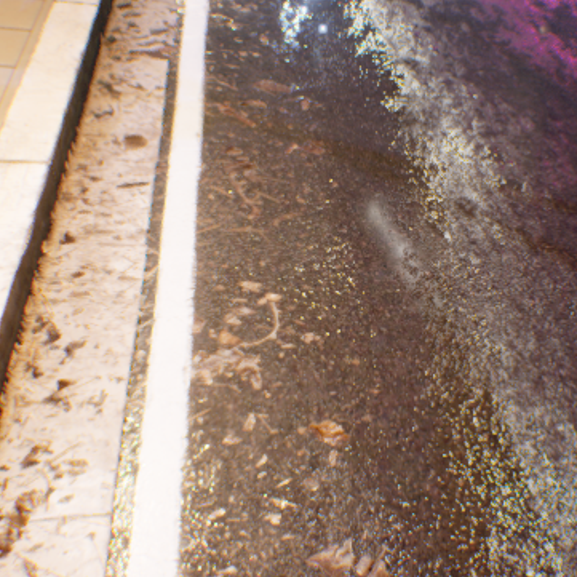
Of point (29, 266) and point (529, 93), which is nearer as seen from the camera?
point (29, 266)

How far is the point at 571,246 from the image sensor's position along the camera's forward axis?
2567 mm

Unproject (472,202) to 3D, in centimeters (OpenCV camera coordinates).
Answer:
(103, -48, 271)

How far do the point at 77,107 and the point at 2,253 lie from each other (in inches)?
39.9

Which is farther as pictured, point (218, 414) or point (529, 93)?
point (529, 93)

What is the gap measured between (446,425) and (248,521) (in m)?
0.80

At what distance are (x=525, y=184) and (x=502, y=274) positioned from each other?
763 millimetres

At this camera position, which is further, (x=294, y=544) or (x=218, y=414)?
(x=218, y=414)

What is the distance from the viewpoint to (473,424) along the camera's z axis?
6.44 ft

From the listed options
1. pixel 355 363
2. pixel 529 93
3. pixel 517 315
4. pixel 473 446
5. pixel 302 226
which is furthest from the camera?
pixel 529 93

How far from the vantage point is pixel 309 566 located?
5.48 feet

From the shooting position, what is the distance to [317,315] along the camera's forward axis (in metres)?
2.22

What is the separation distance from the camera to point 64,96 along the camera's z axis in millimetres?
2601

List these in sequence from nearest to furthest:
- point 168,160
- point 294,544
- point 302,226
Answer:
point 294,544 → point 302,226 → point 168,160

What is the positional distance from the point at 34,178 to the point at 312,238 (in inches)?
46.8

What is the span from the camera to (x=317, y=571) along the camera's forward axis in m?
1.66

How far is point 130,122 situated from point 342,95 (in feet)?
4.19

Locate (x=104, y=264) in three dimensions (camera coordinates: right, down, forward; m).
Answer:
(-0.75, -0.11, 2.28)

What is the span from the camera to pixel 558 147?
3081 millimetres

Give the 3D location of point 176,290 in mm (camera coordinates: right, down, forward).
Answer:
(-448, 0, 2249)

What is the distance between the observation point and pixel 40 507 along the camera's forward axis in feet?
5.69

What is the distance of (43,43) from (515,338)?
111 inches

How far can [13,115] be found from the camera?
2.49 m
